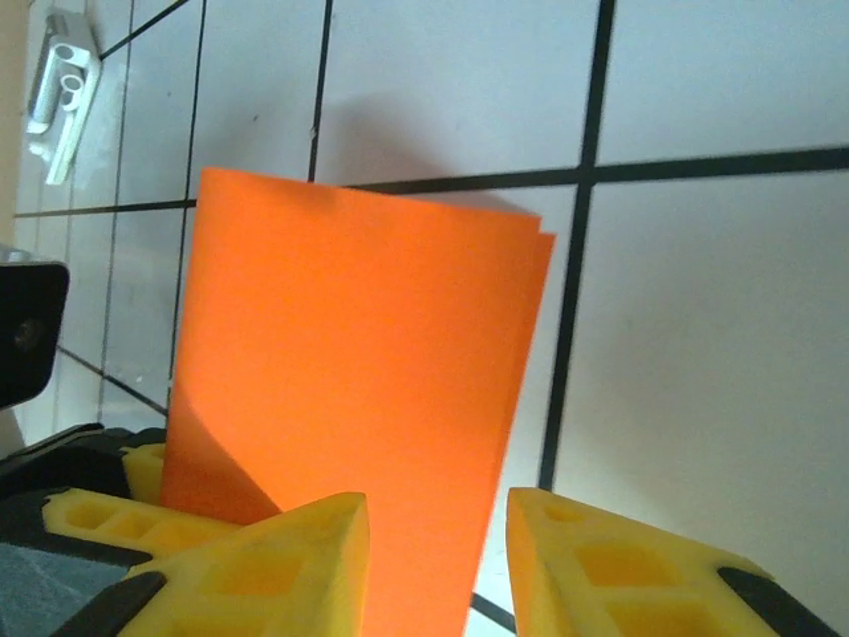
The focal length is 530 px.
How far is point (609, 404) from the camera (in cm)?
10.5
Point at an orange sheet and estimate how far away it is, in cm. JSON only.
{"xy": [358, 324], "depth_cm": 12.7}
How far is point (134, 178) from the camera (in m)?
0.291
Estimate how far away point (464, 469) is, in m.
0.123
